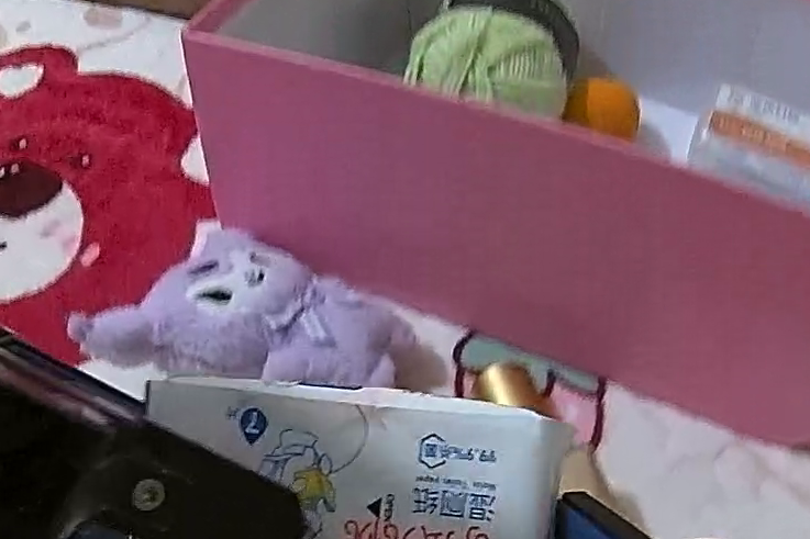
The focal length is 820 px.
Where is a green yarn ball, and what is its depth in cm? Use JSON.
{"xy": [483, 55], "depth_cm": 34.4}
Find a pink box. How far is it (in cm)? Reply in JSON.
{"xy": [567, 243], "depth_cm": 26.9}
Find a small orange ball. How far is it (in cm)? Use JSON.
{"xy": [598, 104], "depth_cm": 36.7}
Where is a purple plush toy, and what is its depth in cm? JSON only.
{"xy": [244, 312], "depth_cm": 29.5}
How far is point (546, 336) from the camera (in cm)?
30.8
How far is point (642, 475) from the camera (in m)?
0.281
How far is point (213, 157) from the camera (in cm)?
33.1
